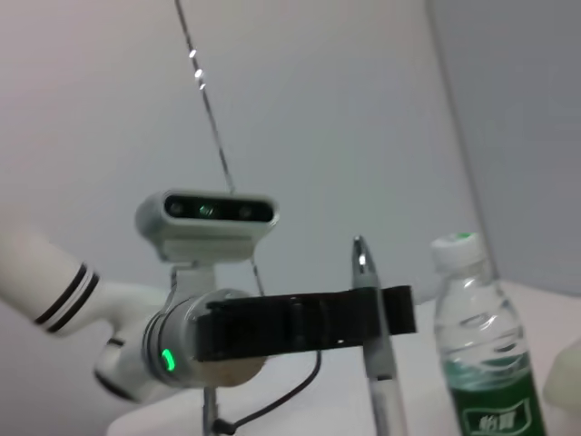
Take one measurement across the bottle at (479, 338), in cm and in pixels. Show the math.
True span: about 5.7 cm
Edges: (438, 348), (522, 329)
Span in pixels = sqrt((522 - 438)^2 + (348 - 329)^2) = 86 px
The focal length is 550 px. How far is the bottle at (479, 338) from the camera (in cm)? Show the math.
Depth = focal length * true span / span in pixels = 550 * 5.7 / 86 = 36.5 cm
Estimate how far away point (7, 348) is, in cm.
72.1
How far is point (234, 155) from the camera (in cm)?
81.3
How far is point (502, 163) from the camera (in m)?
0.76
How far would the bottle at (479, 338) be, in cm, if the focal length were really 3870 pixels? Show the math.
Depth = focal length * true span / span in pixels = 3870 * 5.7 / 86 = 256.5 cm
